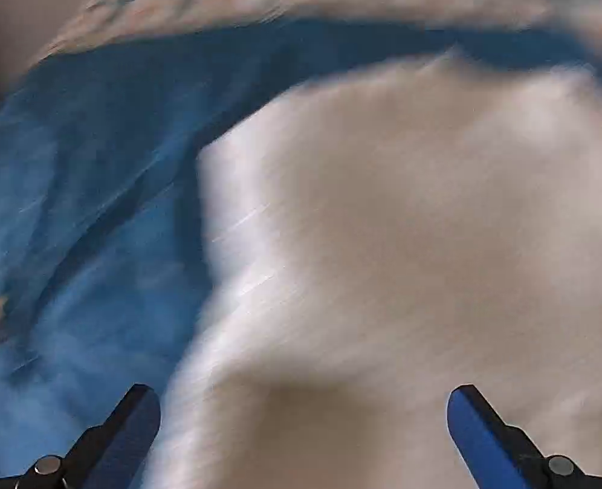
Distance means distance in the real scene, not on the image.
range the point at (320, 8) to the point at (368, 166)	9.9 inches
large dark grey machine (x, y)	Not visible
pixel of the fleecy cream garment	(450, 262)
